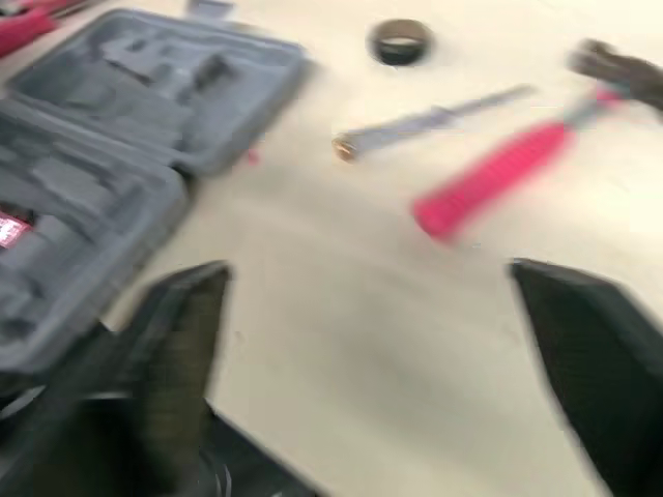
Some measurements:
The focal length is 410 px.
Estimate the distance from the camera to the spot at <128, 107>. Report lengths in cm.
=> 27 centimeters
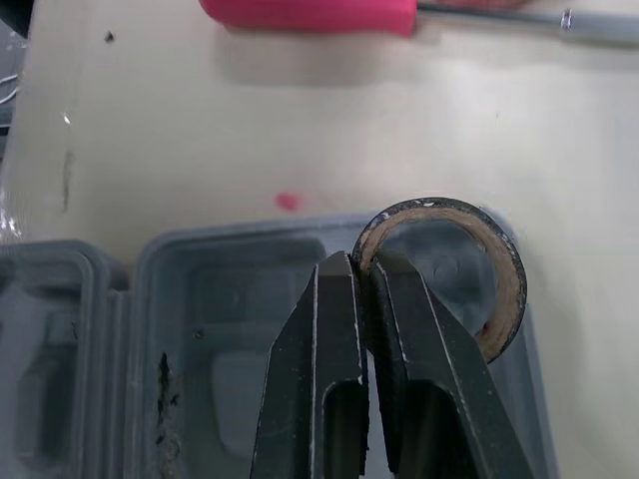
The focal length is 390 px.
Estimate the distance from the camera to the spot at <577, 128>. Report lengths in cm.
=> 14 centimeters
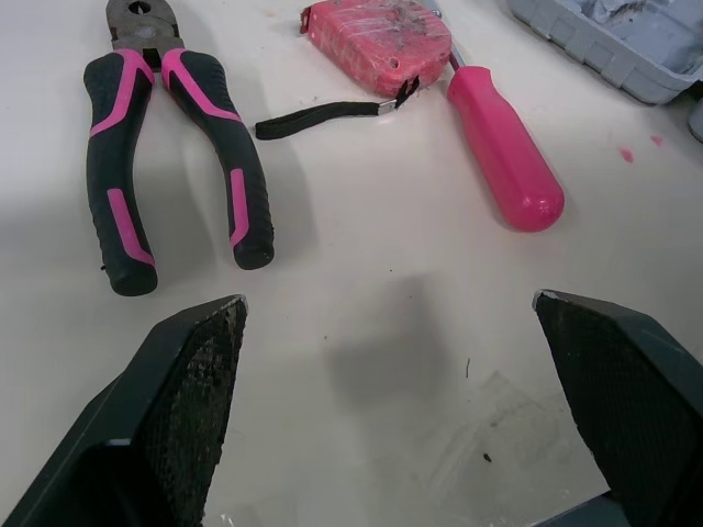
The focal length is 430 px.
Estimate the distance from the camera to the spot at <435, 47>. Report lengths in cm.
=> 20 centimeters
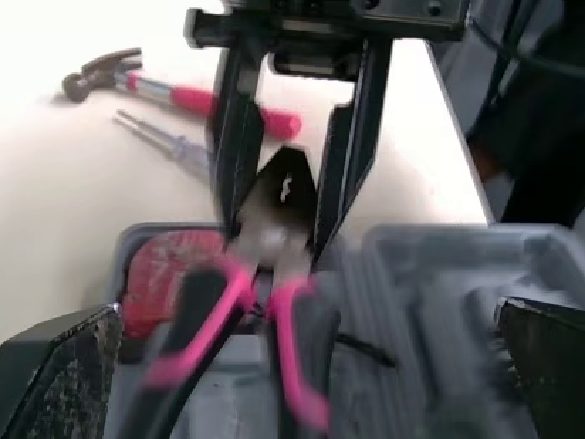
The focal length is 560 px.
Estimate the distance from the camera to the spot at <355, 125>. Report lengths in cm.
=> 17 centimeters
